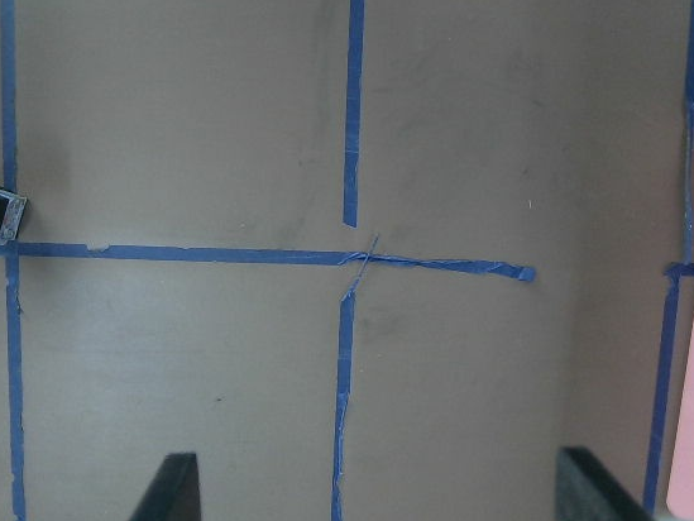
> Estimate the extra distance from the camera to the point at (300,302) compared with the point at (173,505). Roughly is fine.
about 30 cm
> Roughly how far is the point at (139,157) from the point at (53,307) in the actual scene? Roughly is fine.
about 13 cm
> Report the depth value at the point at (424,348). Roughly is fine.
about 43 cm
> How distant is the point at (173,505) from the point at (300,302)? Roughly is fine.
about 30 cm
